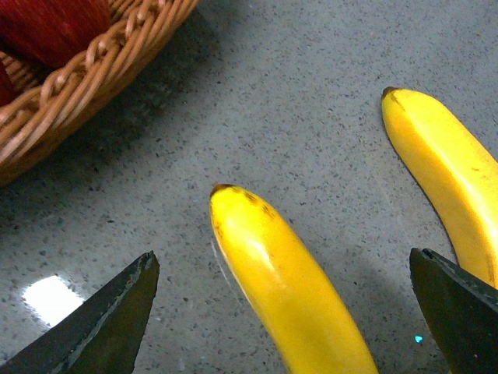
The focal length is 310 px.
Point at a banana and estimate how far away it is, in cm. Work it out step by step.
Location: (289, 292)
Endpoints: (251, 305), (319, 266)
Size in pixels = √((319 − 251)² + (305 − 266)²) = 78 px
Physical size ≈ 3.7 cm
Depth = focal length × physical size ÷ size in pixels = 310 × 3.7 ÷ 78 = 14.7 cm
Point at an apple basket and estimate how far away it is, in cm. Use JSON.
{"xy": [57, 100], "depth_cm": 12.8}
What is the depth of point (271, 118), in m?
0.215
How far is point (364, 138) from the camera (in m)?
0.220
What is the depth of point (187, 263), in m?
0.168
